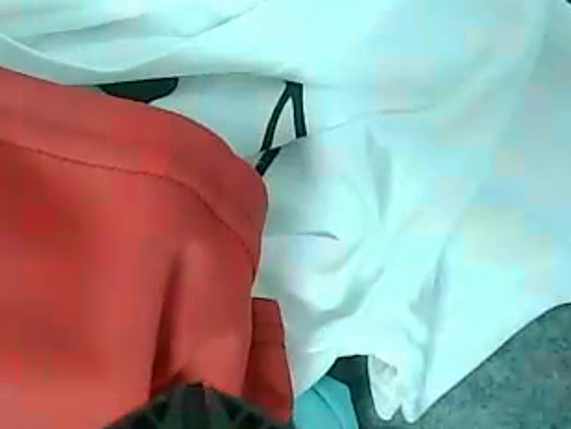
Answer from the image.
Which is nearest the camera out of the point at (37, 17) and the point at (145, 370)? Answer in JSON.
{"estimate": "point at (145, 370)"}
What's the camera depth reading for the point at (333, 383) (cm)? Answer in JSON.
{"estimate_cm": 23.0}
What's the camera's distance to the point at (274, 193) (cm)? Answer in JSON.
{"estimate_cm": 23.4}
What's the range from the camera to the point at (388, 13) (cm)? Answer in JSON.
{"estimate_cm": 22.8}
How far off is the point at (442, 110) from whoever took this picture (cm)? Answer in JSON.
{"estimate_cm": 22.8}
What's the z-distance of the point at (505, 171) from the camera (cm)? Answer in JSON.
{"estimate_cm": 23.7}
